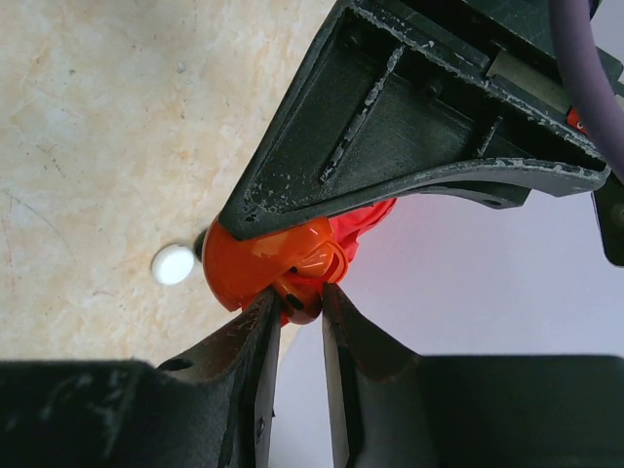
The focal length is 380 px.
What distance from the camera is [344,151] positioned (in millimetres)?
126

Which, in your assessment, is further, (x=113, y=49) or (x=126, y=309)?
(x=126, y=309)

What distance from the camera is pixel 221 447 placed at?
6.2cm

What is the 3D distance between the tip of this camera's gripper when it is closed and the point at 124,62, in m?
0.256

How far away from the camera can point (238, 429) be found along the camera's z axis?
0.072 m

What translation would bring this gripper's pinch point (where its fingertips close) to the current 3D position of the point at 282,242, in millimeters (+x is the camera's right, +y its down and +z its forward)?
(-6, -18, -19)

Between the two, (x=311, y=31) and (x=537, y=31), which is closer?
(x=537, y=31)

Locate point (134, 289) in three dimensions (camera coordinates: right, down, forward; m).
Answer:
(-0.195, 0.057, 0.417)

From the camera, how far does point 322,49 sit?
0.387ft

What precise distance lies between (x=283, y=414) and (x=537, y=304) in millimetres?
572

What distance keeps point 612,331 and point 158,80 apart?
0.715m

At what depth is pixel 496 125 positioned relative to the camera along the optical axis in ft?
0.401

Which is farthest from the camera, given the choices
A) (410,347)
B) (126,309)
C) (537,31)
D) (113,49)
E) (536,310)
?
(410,347)

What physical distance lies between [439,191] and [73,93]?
271 millimetres

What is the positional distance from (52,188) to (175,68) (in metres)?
0.142

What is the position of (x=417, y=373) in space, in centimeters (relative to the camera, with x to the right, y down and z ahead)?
(1.1, 1.5, 4.1)

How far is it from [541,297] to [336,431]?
0.659 meters

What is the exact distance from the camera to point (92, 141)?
30.5 cm

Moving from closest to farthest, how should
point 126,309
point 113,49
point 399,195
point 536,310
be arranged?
point 399,195 → point 113,49 → point 126,309 → point 536,310

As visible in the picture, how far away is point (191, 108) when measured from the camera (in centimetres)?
36.2

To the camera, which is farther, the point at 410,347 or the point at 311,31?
the point at 410,347

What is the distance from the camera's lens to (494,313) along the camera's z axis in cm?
67.4

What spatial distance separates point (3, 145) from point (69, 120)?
0.151ft

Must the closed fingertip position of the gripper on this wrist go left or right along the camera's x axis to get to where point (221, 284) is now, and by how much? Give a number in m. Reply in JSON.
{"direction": "left", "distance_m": 0.028}

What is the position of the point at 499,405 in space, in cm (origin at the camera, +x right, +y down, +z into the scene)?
(1.6, 1.4, 3.2)

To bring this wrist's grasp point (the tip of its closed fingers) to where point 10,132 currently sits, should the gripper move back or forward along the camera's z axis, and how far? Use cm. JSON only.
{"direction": "forward", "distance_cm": 11.1}

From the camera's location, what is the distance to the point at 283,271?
0.131 m
